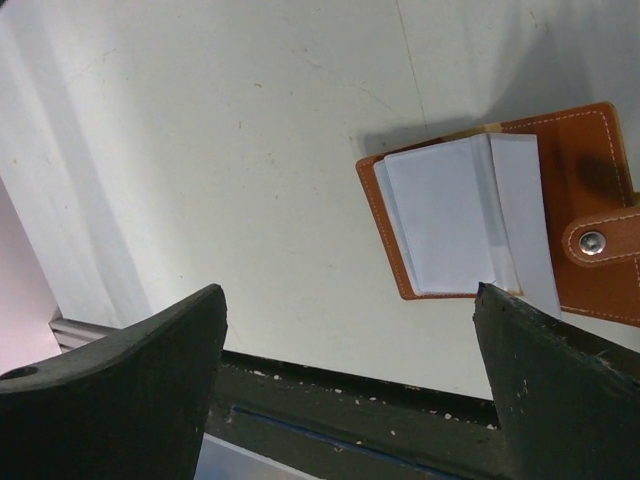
**Question:** Check whether the distance from the camera to the spot at (594, 223) exceeds 27 cm. Yes or no?
**Answer:** no

**Question:** What distance is there between the spot at (610, 239) and the spot at (232, 334)? Use centimeters.
**Answer:** 37.0 cm

**Question:** From the camera's point of view, is the spot at (610, 239) or the spot at (263, 375) farther away?
**Answer:** the spot at (263, 375)

**Question:** Does the camera see the spot at (232, 334) from a shorter distance than the spot at (199, 148)? Yes or no?
**Answer:** no

**Question:** The spot at (131, 92) vs the spot at (99, 381): is the first one farther from the camera? Yes or no?
**Answer:** yes

**Question:** How far is the spot at (199, 148) away from the spot at (263, 375)? Use centimeters.
**Answer:** 23.1 cm

**Question:** what is distance between the spot at (99, 381) and the spot at (594, 223)
Use centimeters.
**Answer:** 17.2 cm

